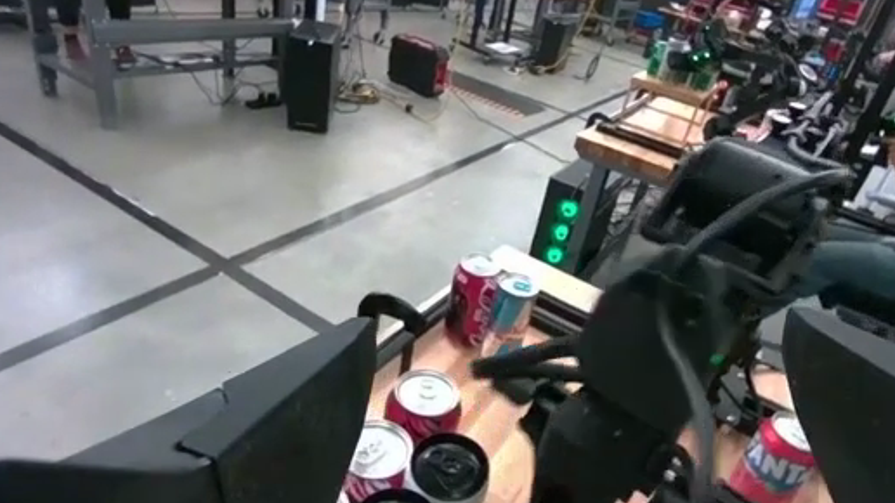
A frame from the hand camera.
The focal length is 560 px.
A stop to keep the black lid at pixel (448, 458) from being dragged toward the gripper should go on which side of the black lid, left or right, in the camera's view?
right
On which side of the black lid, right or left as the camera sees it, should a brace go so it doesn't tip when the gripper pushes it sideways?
left
